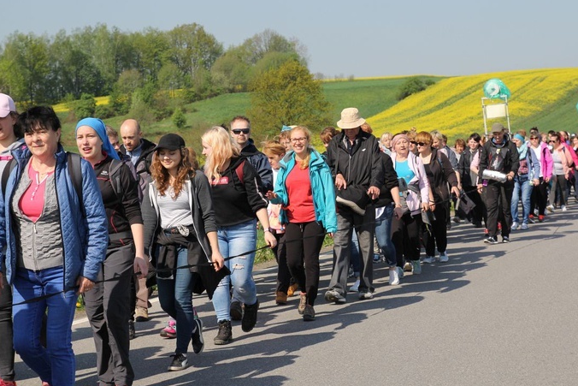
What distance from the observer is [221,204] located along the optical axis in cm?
1473

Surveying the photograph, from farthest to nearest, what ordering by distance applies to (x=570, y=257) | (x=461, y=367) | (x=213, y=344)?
(x=570, y=257), (x=213, y=344), (x=461, y=367)

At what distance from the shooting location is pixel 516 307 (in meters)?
16.2

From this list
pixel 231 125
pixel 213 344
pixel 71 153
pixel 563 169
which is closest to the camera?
pixel 71 153

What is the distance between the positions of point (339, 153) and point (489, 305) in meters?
3.06

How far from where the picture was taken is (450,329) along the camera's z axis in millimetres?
14522

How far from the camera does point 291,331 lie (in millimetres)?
15297

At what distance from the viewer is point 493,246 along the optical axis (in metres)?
27.2

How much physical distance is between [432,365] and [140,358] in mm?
2779

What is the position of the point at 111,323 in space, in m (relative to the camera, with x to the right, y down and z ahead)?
(-1.17, 0.86, 10.88)

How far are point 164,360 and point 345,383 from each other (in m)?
2.42

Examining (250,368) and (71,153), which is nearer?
(71,153)

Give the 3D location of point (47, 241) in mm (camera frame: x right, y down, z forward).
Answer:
(-1384, 279, 9469)

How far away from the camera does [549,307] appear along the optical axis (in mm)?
16079

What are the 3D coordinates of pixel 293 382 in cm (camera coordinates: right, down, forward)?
(3, 133, 1160)

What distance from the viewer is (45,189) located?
953cm

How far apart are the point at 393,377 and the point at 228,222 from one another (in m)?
3.69

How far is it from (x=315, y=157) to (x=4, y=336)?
5.83 metres

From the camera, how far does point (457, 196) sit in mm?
25573

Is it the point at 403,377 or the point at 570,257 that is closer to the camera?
the point at 403,377

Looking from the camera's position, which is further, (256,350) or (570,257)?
(570,257)

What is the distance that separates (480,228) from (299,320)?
18.0 meters

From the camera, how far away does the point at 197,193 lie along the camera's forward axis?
12747mm
